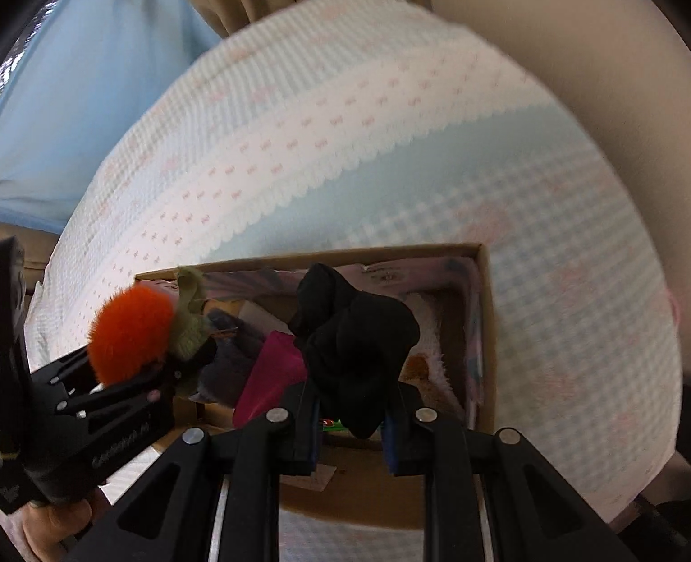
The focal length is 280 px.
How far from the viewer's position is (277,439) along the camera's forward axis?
68mm

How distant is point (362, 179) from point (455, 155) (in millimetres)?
94

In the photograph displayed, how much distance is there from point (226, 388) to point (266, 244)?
0.147 m

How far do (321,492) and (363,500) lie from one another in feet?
0.084

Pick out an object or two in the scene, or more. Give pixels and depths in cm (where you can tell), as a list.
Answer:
- bunched black cloth (352, 340): 8.5 cm
- magenta cloth (275, 367)
- beige wall (573, 52)
- white towel (429, 345)
- box (487, 326)
- grey cloth (226, 372): 18.8 cm

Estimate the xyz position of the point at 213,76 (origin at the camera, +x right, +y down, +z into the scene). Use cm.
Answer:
(-24.6, -38.5, 37.2)

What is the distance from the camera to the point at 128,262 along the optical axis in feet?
1.189

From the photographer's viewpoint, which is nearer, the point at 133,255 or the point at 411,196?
the point at 411,196

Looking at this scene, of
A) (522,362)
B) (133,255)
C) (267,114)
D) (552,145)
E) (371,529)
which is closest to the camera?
(371,529)

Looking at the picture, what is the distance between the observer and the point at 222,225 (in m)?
0.299

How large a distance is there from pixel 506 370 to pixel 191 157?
1.577 ft

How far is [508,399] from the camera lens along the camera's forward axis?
176mm

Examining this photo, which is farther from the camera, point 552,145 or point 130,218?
point 130,218

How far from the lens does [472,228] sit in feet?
0.703

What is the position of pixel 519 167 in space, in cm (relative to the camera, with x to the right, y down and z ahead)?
(16.5, -11.0, 21.1)

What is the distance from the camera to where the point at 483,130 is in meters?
0.230

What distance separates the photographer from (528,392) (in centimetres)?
17.1

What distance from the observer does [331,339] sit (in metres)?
0.090
